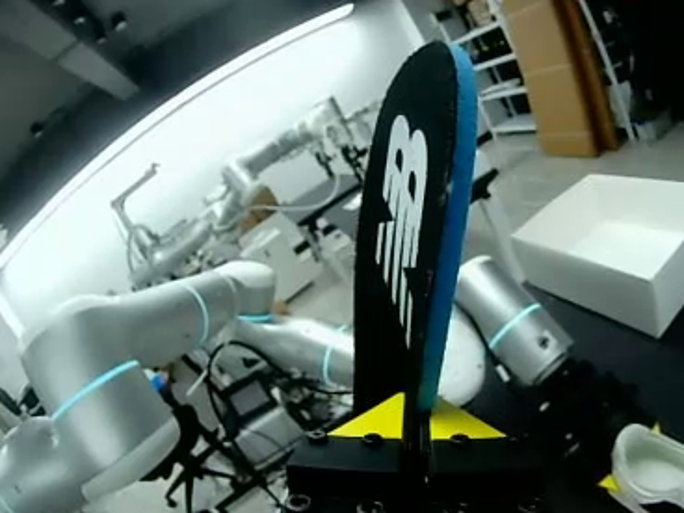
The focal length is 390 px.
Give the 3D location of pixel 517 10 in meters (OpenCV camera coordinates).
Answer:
(1.523, -2.338, 2.891)

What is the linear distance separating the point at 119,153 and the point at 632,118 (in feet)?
18.330

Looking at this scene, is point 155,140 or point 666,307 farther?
point 155,140

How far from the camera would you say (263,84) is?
4414 millimetres

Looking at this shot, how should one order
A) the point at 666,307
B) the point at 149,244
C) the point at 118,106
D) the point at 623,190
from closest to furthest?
the point at 666,307 → the point at 623,190 → the point at 149,244 → the point at 118,106

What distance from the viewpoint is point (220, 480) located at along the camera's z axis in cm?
204.4

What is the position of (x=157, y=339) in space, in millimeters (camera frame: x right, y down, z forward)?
(-224, 95, 426)

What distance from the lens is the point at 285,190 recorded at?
4503 millimetres

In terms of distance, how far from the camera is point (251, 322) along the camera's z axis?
0.681 meters

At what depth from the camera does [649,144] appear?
2518 millimetres

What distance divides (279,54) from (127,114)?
2.045m

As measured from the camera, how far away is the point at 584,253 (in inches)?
23.93

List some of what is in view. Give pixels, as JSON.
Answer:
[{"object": "insole", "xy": [407, 244]}]

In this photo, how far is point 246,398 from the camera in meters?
1.893

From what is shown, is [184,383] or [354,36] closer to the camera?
[184,383]

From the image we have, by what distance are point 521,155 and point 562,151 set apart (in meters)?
0.716

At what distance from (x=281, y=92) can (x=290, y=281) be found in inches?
90.14

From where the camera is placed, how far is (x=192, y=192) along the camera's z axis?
14.774ft
